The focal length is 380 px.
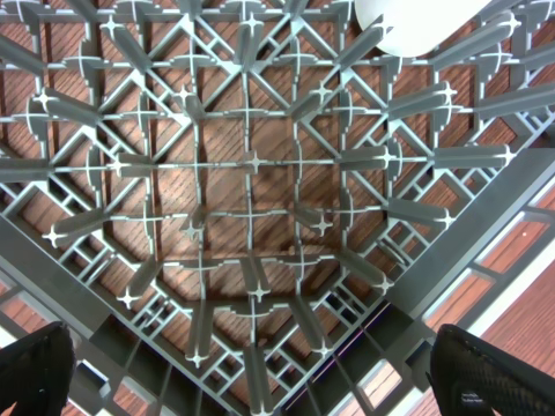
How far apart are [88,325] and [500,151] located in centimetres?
28.2

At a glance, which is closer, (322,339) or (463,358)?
(463,358)

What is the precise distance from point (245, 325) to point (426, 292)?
0.456 feet

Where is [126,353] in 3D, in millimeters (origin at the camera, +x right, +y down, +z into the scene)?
(-107, 103, 258)

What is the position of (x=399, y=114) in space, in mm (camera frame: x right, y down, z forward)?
(88, -68, 279)

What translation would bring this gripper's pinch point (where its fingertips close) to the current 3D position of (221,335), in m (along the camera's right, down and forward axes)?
(-0.039, 0.069, 0.206)

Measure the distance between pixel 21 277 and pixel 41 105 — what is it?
4.64 inches

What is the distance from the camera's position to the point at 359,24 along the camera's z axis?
11.34 inches

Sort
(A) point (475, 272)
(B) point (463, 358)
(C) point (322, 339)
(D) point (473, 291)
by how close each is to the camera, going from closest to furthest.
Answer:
(B) point (463, 358) → (C) point (322, 339) → (A) point (475, 272) → (D) point (473, 291)

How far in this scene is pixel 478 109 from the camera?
0.30 meters

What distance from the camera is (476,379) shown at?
3.13 inches

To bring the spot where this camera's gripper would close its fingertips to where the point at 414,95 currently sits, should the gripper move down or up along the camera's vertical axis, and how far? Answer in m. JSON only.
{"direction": "up", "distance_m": 0.107}

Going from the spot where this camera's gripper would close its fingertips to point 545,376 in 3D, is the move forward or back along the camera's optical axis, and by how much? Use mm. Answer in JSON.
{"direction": "back", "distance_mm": 24}

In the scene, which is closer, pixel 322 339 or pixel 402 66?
pixel 322 339

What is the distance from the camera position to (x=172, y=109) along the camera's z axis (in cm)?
27.7

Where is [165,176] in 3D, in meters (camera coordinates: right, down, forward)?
(-0.086, -0.025, 0.284)

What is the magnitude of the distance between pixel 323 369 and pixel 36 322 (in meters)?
0.23

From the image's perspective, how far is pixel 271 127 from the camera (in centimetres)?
29.0

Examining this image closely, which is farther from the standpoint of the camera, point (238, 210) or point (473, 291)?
point (473, 291)

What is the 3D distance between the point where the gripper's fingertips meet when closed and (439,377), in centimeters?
4.7

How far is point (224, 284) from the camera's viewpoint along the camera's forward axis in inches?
11.78

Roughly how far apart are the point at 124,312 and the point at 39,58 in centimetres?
19.6

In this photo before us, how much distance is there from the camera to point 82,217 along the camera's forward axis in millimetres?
240

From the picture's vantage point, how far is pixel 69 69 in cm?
26.5

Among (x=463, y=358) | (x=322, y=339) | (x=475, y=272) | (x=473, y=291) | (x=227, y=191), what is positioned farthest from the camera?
(x=473, y=291)

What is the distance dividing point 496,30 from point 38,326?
1.242 ft

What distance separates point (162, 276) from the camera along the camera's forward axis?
29.0 centimetres
